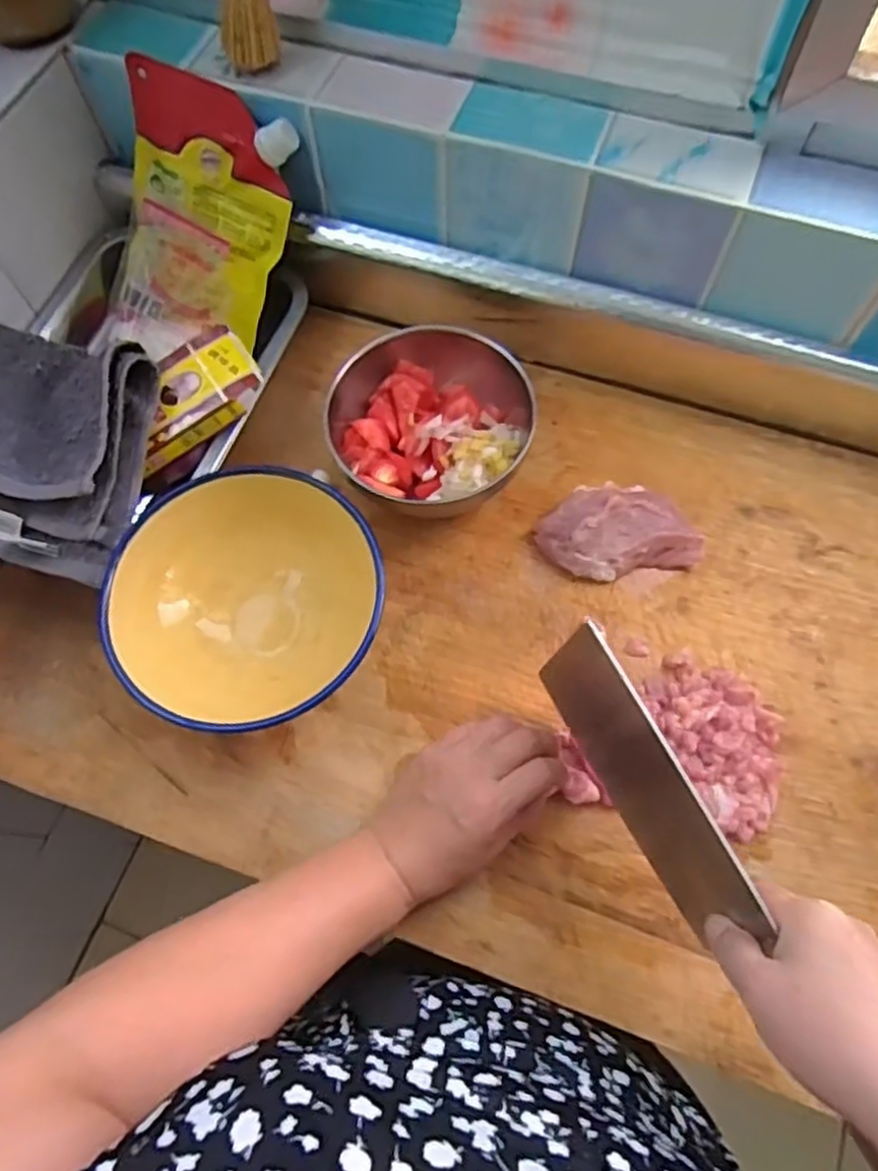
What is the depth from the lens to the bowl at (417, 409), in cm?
54.7
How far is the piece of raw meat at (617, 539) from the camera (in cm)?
52.7
